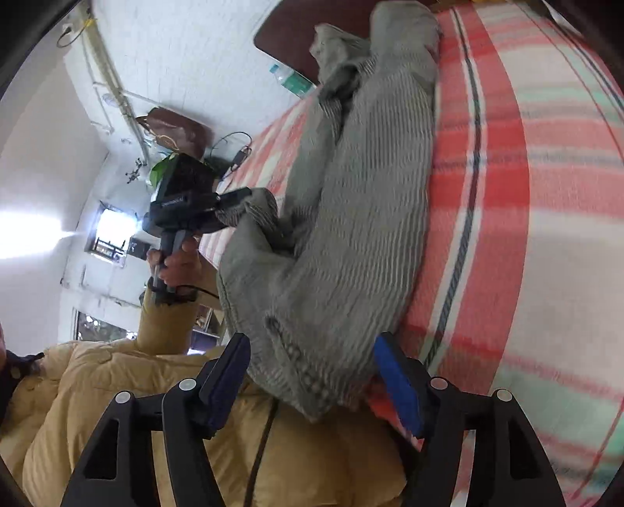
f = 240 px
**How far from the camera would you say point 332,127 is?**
9.5 inches

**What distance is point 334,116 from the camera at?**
9.5 inches

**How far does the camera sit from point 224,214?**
9.5 inches

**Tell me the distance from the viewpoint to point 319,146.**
9.8 inches

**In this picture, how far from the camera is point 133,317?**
91.7 inches

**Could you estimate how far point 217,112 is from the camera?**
34.1 inches

